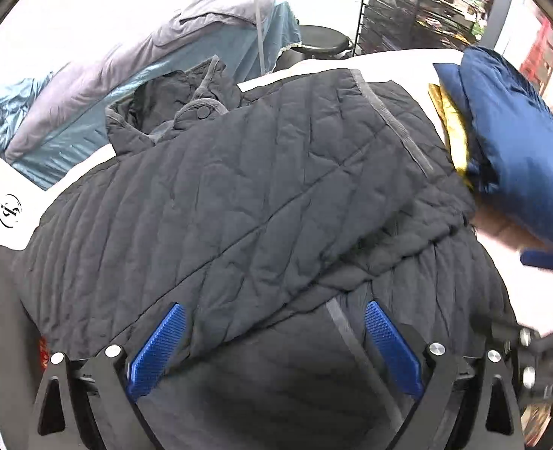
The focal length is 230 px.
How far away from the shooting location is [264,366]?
0.461 feet

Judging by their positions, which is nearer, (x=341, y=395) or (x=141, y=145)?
(x=341, y=395)

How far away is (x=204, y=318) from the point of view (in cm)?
15.3

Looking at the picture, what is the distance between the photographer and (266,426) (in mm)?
119

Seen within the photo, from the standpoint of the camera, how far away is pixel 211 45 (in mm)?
565

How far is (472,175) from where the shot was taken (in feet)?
0.623

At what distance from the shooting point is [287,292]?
15.7 cm

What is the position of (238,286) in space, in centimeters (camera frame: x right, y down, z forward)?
(-2.7, 4.3, 15.9)

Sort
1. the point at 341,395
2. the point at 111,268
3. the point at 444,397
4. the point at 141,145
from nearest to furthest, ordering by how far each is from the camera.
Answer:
the point at 444,397
the point at 341,395
the point at 111,268
the point at 141,145

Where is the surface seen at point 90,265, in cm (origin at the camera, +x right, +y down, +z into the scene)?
(-19.1, 4.0, 17.7)

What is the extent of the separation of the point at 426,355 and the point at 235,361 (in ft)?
0.422

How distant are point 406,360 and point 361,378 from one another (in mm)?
88

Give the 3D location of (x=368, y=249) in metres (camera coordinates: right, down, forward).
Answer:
(0.070, 0.019, 0.167)

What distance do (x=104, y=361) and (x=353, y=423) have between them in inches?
6.43

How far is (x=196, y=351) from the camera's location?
0.144 meters

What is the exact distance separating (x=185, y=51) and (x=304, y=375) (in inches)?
33.50

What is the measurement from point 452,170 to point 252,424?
0.302 meters

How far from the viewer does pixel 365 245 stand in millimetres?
168

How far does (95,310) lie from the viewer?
0.163 m

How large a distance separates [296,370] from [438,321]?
0.395ft

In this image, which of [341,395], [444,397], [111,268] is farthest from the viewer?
[111,268]

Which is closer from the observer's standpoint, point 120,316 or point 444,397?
point 444,397
